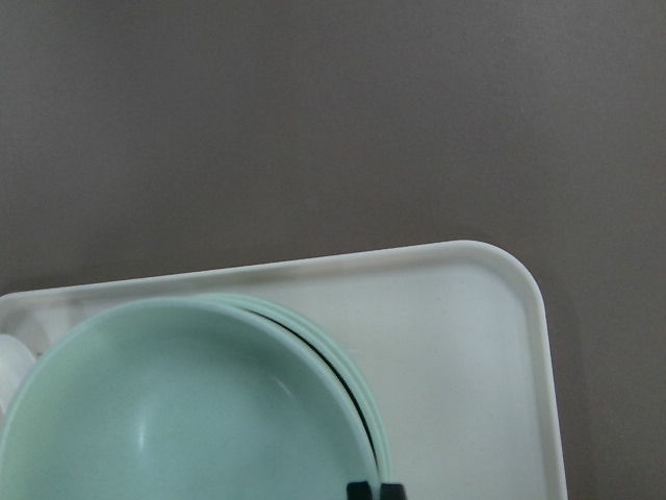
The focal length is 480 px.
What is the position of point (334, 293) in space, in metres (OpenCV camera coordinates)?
(0.000, 0.022, 0.239)

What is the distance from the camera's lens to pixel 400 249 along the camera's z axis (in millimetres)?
229

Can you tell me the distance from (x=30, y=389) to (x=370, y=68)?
20.9 centimetres

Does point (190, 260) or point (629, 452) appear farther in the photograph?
point (190, 260)

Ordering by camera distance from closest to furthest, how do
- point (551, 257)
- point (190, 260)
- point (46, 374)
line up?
point (46, 374)
point (551, 257)
point (190, 260)

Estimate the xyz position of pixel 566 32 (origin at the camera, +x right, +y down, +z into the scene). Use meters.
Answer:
(0.107, -0.099, 0.221)

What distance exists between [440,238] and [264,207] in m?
0.09

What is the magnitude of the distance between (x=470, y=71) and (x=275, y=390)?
174 millimetres

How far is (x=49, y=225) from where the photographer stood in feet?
0.90

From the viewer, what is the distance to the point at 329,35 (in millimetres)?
243

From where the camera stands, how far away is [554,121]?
0.729 ft

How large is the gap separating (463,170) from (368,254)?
6.0cm

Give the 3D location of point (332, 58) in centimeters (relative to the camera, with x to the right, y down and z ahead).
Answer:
(-0.1, -9.6, 24.3)

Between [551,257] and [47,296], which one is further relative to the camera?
[47,296]

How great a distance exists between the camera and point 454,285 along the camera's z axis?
22.7 centimetres

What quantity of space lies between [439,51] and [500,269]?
10.8 cm

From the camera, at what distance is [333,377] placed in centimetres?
21.2

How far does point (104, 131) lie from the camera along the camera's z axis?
0.27 meters

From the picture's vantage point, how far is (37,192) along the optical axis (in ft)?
0.91

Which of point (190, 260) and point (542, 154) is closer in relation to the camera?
point (542, 154)

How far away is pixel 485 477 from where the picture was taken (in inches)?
8.88

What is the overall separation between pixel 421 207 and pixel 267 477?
141mm

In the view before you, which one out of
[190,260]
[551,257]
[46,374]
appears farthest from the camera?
[190,260]
